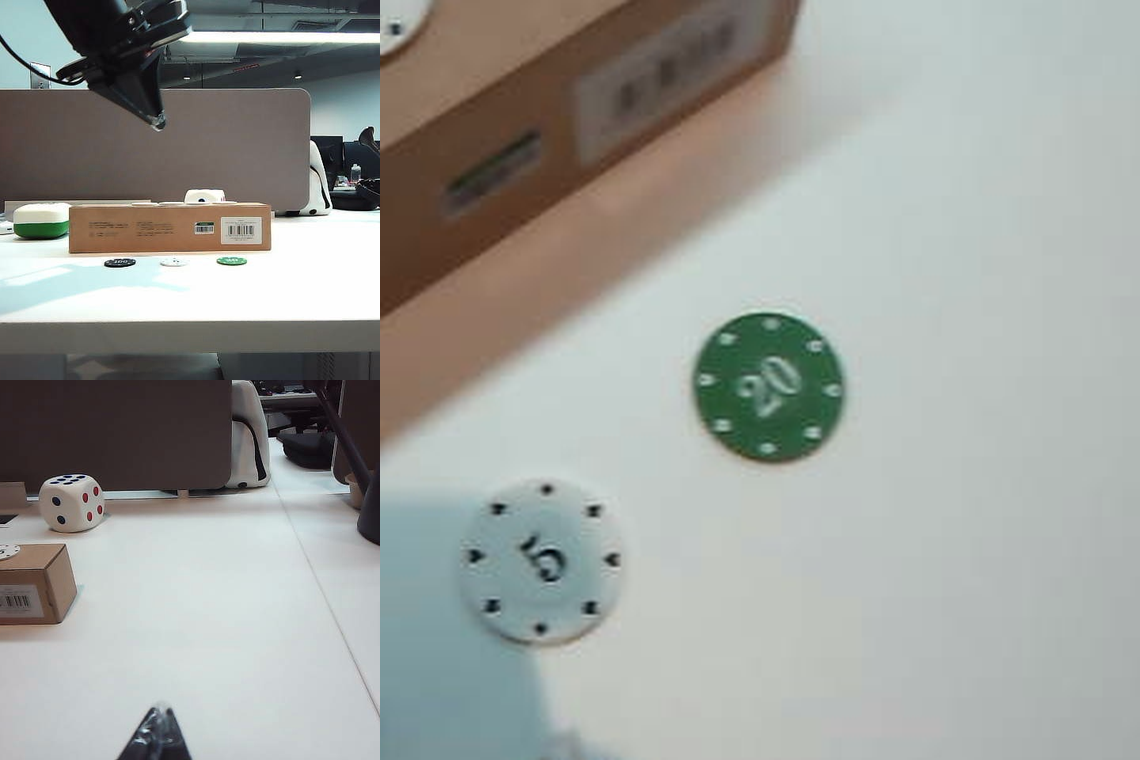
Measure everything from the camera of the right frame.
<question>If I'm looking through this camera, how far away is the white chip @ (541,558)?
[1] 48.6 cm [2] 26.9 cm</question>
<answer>2</answer>
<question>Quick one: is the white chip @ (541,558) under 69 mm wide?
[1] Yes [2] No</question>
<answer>1</answer>
